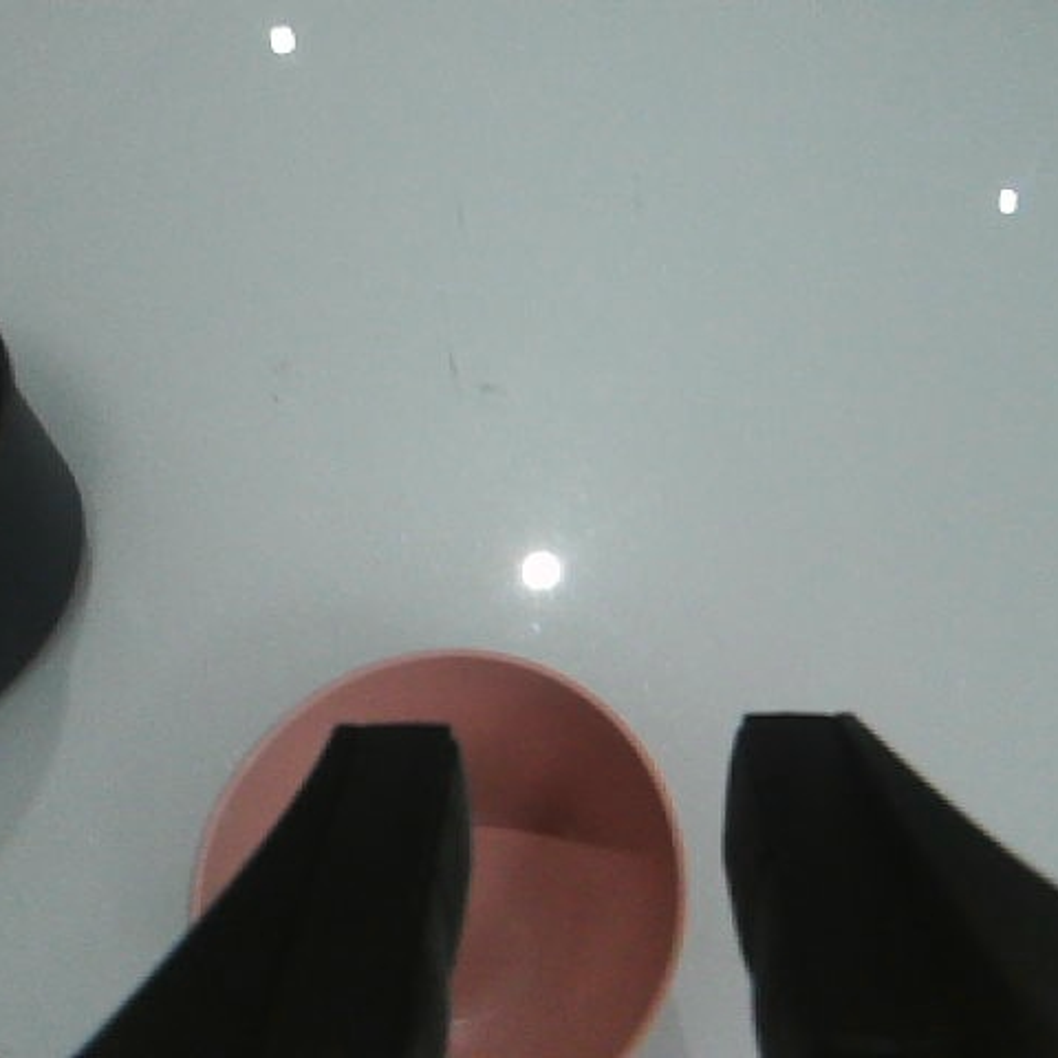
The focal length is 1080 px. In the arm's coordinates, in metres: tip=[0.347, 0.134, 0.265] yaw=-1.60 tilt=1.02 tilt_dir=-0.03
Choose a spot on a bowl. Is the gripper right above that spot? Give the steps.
Bowl: at (574, 915)
Going straight down, the gripper lands: below the image
Error right in the image ≈ -0.010 m
Error up in the image ≈ 0.060 m
Image right, in the arm's axes = (cos(yaw), sin(yaw)) = (cos(-1.60), sin(-1.60)) = (-0.029, -1.000)
Image up, in the arm's axes = (-sin(yaw), cos(yaw)) = (1.000, -0.029)
Move = error right · image right + error up · image up = -0.010 · (-0.029, -1.000) + 0.060 · (1.000, -0.029) = (0.060, 0.008) m
Goal = tip + move = (0.347, 0.134) + (0.060, 0.008) = (0.407, 0.142) m
Length of the move = √(0.060² + 0.008²) = 0.061 m
Lined up (within 0.02 m)? 0.061 ≥ 0.02, so no
